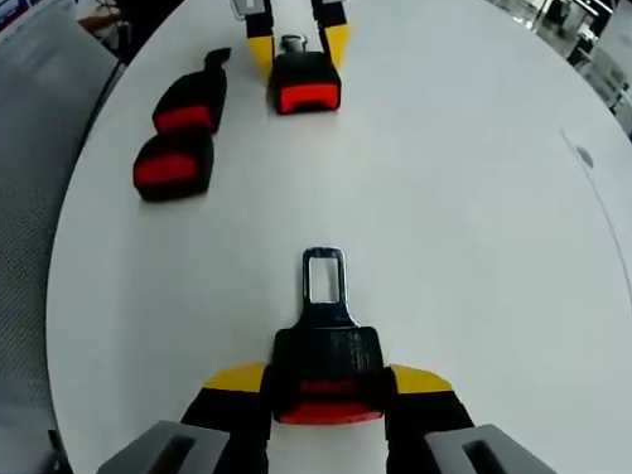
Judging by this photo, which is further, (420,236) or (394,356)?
(420,236)

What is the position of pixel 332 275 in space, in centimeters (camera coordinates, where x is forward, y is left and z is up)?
(15.2, -0.9, -2.2)

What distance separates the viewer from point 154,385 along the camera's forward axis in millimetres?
123

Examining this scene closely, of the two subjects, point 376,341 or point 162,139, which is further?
point 162,139

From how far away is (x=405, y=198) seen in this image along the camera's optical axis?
0.178 meters

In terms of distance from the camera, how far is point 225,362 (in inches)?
5.25

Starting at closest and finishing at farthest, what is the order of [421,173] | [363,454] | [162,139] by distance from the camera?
[363,454] → [162,139] → [421,173]

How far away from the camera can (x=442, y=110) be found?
22.1 cm

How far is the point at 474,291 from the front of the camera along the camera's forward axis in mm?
155

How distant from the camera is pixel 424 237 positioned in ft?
0.550

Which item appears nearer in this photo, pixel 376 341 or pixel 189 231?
pixel 376 341

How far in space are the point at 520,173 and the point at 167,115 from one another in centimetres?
31.1

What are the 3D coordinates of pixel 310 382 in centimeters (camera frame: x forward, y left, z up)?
(10.3, 0.2, -6.2)

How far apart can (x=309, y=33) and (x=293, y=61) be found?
14.3cm

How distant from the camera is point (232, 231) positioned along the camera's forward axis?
0.538 ft

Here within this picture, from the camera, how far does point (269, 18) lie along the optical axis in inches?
6.57

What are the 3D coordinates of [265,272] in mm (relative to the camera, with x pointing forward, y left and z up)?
(155, 30, -21)

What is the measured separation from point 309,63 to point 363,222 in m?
0.140

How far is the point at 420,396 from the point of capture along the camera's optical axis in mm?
75

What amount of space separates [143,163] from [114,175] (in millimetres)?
73

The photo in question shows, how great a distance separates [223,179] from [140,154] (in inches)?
2.51

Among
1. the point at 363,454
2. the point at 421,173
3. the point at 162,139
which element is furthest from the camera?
the point at 421,173

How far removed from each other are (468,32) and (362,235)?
1.690ft
